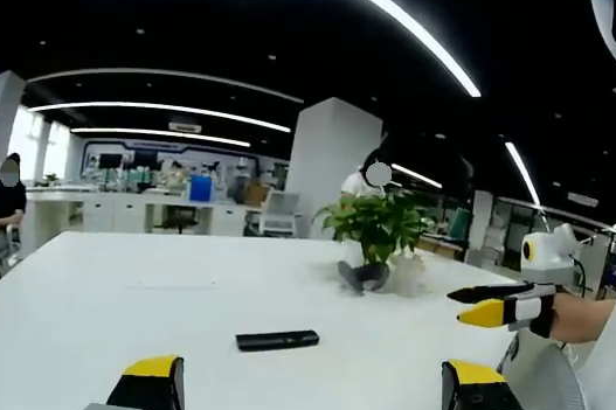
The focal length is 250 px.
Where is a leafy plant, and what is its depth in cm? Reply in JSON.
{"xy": [386, 223], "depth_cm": 74.5}
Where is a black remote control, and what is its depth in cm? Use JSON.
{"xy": [286, 340], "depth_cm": 39.9}
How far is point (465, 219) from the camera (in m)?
1.706
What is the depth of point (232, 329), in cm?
41.9
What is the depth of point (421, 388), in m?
0.321
